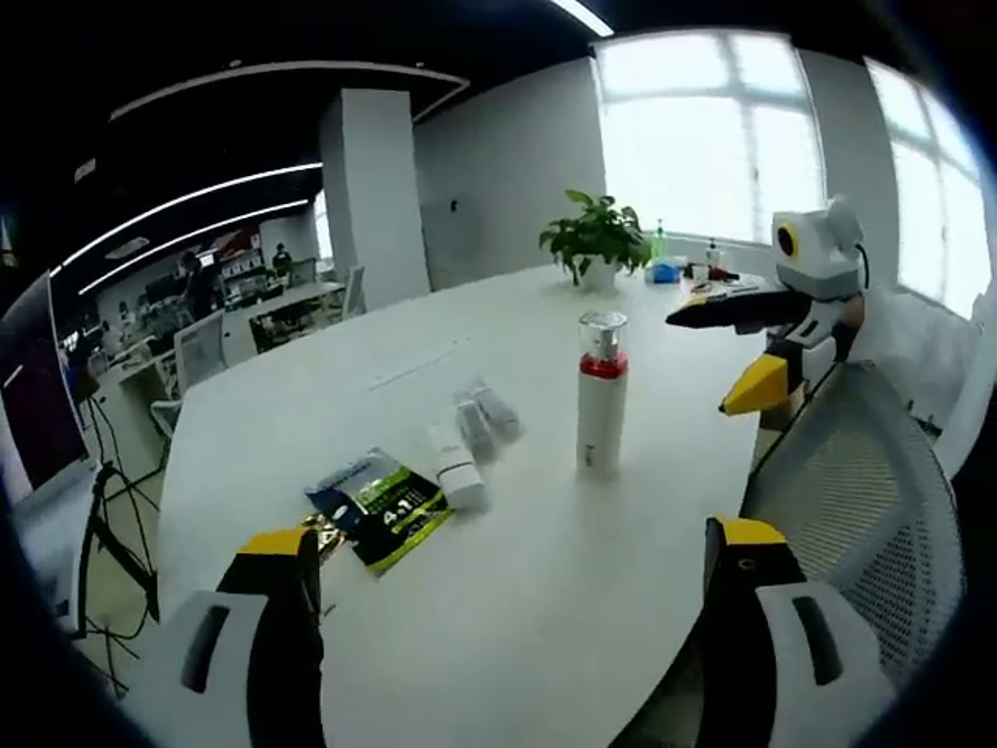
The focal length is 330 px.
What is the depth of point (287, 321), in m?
2.759
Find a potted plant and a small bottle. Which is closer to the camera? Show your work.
Potted plant: pixel (600, 242), depth ~ 99.2 cm
Small bottle: pixel (603, 365), depth ~ 27.4 cm
Compare the depths: 27.4 < 99.2
Answer: small bottle
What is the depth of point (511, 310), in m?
0.943
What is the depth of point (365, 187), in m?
2.523
